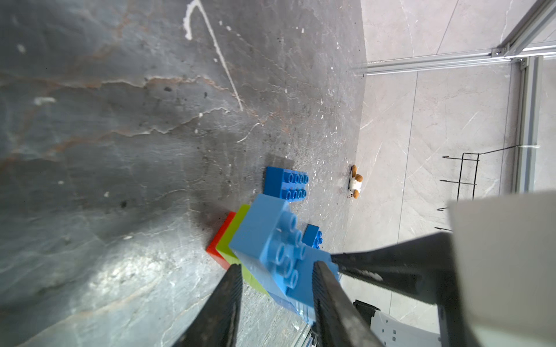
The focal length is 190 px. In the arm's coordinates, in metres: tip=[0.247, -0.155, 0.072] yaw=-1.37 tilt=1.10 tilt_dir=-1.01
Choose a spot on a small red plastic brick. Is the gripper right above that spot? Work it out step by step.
Small red plastic brick: at (211, 249)
Going straight down, the gripper lands at: (194, 243)
Gap right in the image ≈ 0.011 m
Gap up in the image ≈ -0.009 m
Image right, in the arm's axes = (cos(yaw), sin(yaw)) = (cos(-1.37), sin(-1.37)) = (0.199, -0.980)
Image up, in the arm's axes = (-sin(yaw), cos(yaw)) = (0.980, 0.199)
Move = gap right × image right + gap up × image up = 0.011 × (0.199, -0.980) + (-0.009) × (0.980, 0.199) = (-0.007, -0.013) m
Target = tip + move = (0.247, -0.155) + (-0.007, -0.013) = (0.240, -0.168) m
Distance to move = √((-0.007)² + (-0.013)²) = 0.015 m
Lined up (within 0.02 m)? 0.015 < 0.02, so yes
